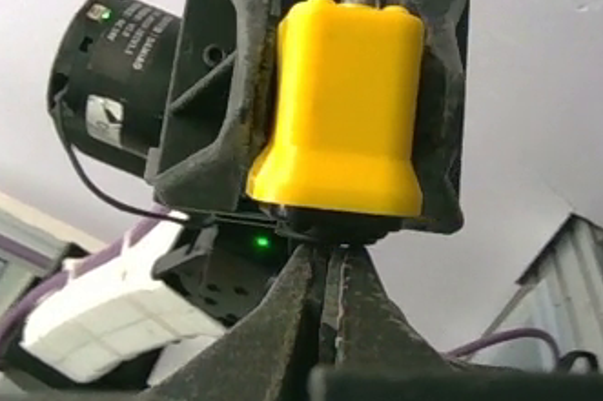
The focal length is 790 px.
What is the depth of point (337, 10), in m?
0.13
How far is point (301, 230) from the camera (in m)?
0.14
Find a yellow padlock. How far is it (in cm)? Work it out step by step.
Pixel: (334, 161)
Endpoints: (332, 211), (354, 4)
Size in pixels = √((354 − 332)² + (211 − 4)²) = 208 px
Real size ≈ 3.3 cm
Depth = focal length × real size / size in pixels = 790 × 3.3 / 208 = 12.5 cm
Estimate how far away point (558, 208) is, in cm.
77.8
